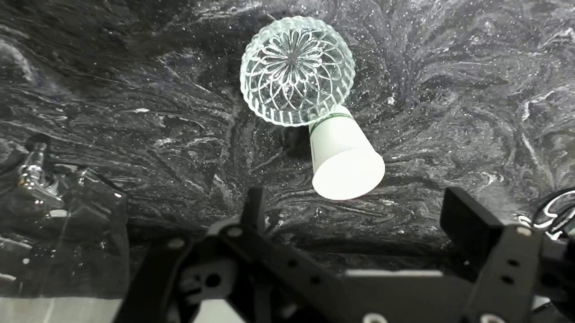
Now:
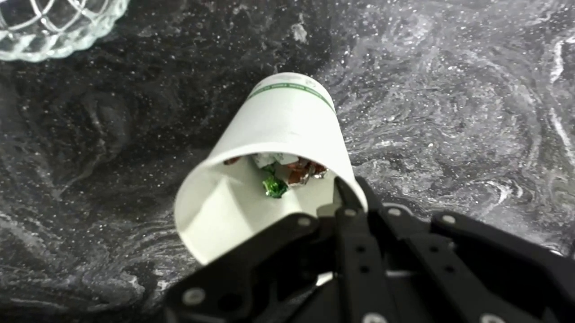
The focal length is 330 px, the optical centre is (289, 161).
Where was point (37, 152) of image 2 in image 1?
[251, 152]
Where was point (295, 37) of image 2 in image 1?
[388, 102]
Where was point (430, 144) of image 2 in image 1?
[449, 151]
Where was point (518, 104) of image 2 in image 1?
[503, 131]
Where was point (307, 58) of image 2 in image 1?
[391, 111]
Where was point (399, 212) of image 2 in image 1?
on the gripper
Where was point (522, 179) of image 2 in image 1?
[503, 171]
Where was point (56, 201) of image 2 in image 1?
[248, 175]
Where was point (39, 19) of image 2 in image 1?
[288, 103]
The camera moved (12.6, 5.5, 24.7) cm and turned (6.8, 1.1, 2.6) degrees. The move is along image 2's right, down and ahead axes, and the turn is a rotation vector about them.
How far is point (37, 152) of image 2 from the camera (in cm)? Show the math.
Same point in image 1: (251, 152)
Lens distortion: small
Corrected for the turn = (251, 152) rotated by (-6.8, -1.1, -2.6) degrees = (245, 193)
Disparity in x = 245 - 37 = 208 px
Pixels from centre = 245 - 289 = -44 px
Depth = (focal length · move right - pixels from centre · move ahead) / disparity = (330 · 12.6 - (-44) · 24.7) / 208 = (4158 - (-1086.8)) / 208 = 5244.8 / 208 = 25.2 cm
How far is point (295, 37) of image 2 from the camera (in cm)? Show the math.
Same point in image 1: (388, 102)
Lens distortion: small
Corrected for the turn = (388, 102) rotated by (-6.8, -1.1, -2.6) degrees = (378, 138)
Disparity in y = 138 - 37 = 101 px
Pixels from centre = 138 - 161 = -23 px
Depth = (focal length · move down - pixels from centre · move ahead) / disparity = (330 · 5.5 - (-23) · 24.7) / 101 = (1815 - (-568.1)) / 101 = 2383.1 / 101 = 23.6 cm
